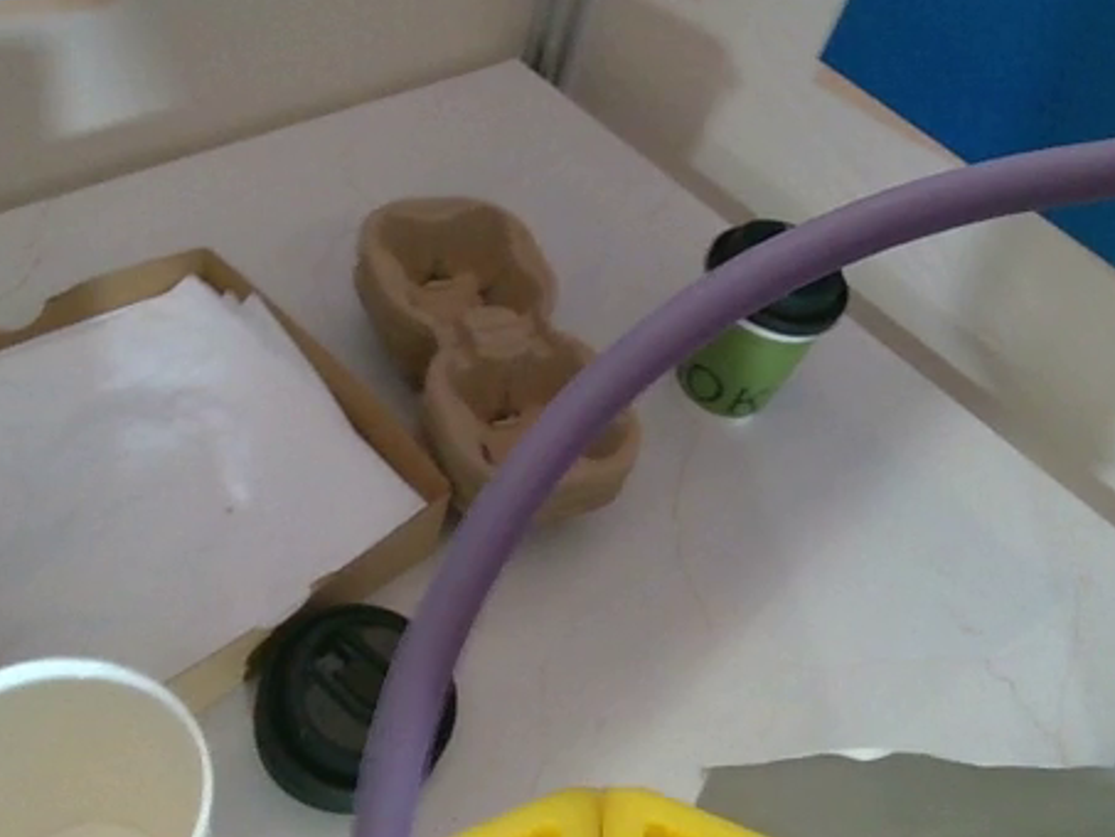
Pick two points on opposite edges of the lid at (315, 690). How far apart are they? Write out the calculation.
True size ≈ 8.1 cm
Edge pixels: (285, 788), (341, 607)
Size in the image = sqrt((341 - 285)^2 + (788 - 607)^2) = 189 px
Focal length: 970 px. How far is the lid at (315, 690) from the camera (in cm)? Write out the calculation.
Distance = focal length * true size / size in the image = 970 * 8.1 / 189 = 41.6 cm
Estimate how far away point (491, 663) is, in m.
0.498
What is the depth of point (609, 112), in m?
0.896
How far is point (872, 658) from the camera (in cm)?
56.5
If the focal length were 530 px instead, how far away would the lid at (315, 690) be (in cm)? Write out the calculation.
Distance = focal length * true size / size in the image = 530 * 8.1 / 189 = 22.7 cm
